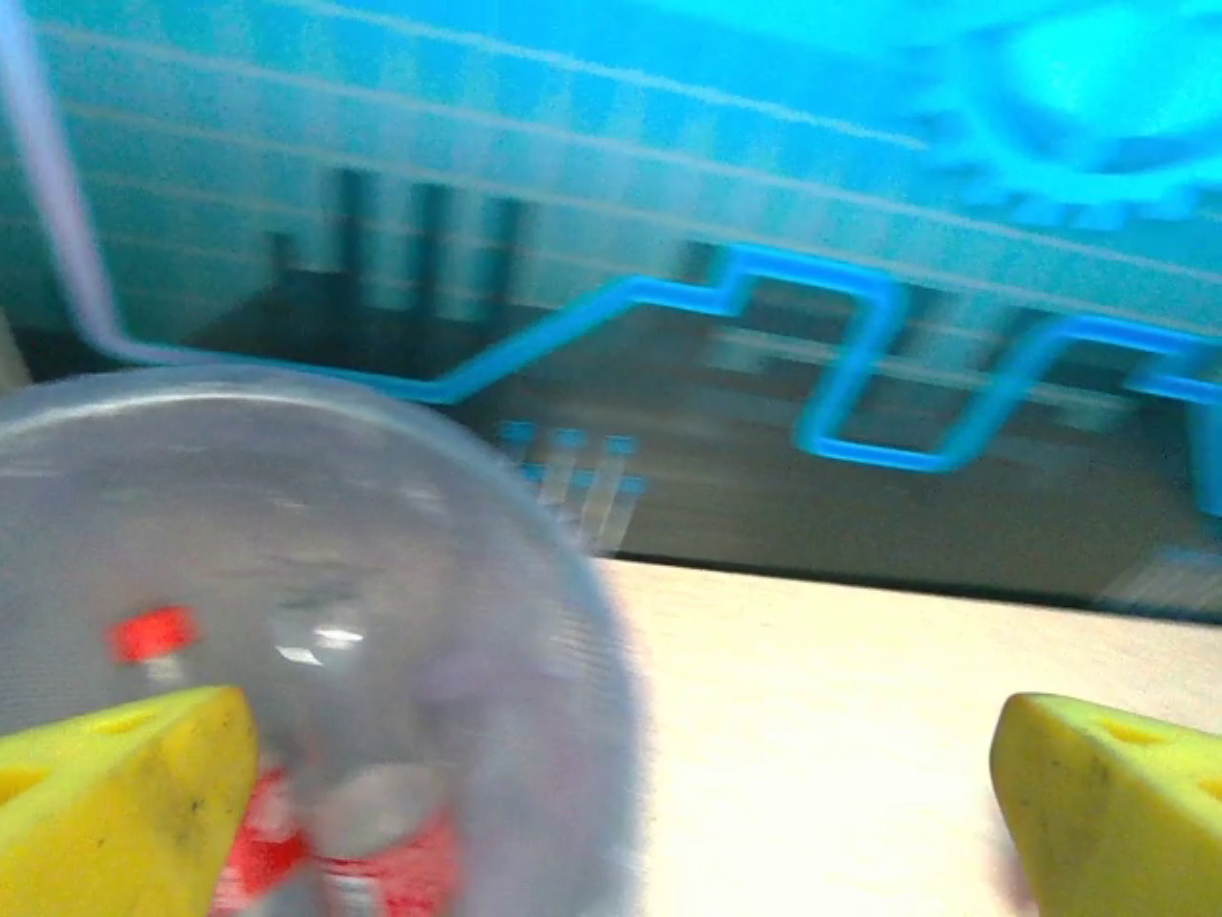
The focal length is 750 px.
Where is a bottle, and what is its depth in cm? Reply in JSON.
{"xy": [375, 782], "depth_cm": 34.5}
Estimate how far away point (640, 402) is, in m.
0.51
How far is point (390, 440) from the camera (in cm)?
28.5
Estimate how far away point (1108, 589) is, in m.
0.70
